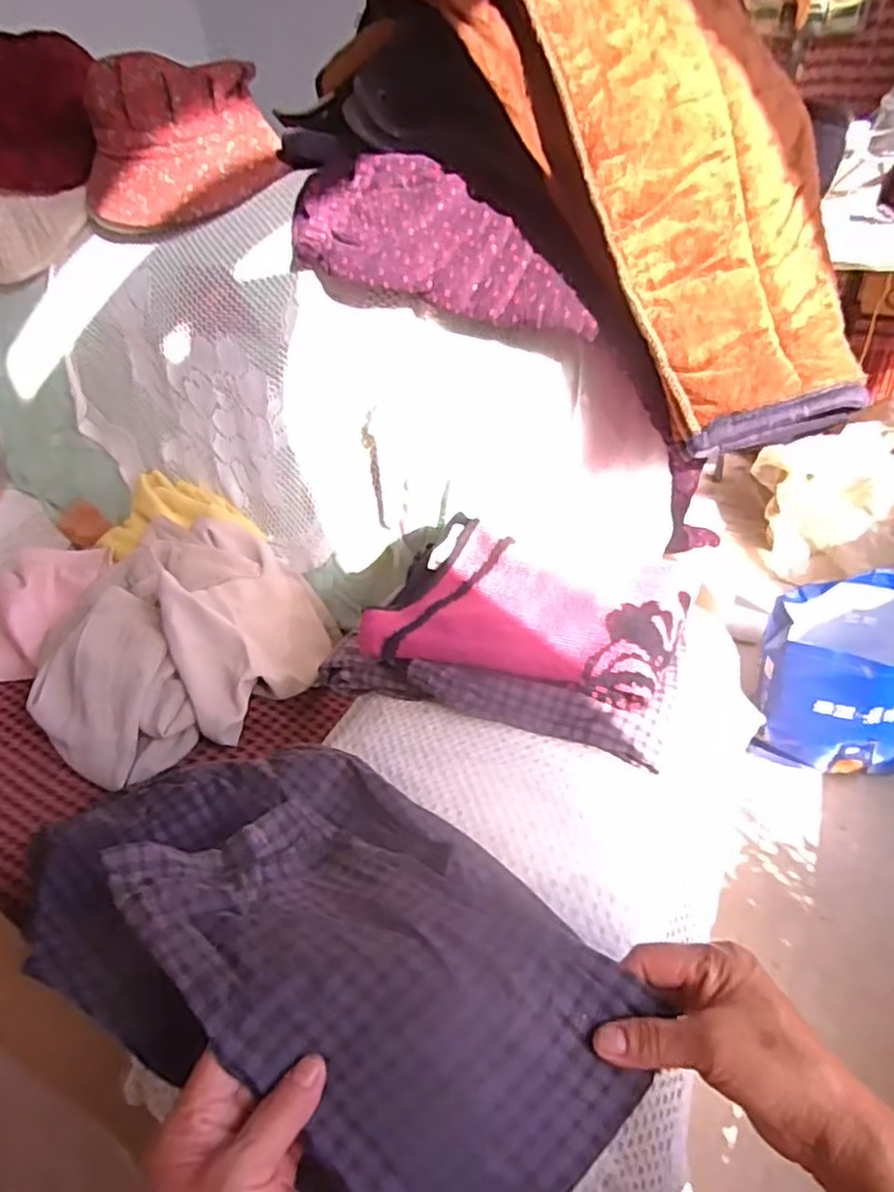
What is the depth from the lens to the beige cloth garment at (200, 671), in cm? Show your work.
Edges: (66, 763), (285, 564)
Physical size parallel to the image plane ≈ 33.2 cm
Size in the image = √((285 - 66)² + (763 - 564)²) = 296 px
Focal length ≈ 720 px
Depth = focal length · physical size / size in the image = 720 · 33.2 / 296 = 80.8 cm
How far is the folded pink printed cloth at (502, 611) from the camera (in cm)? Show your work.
Edges: (362, 615), (662, 689)
Physical size parallel to the image plane ≈ 27.9 cm
Size in the image = √((662 - 362)² + (689 - 615)²) = 309 px
Depth = focal length · physical size / size in the image = 720 · 27.9 / 309 = 65.0 cm
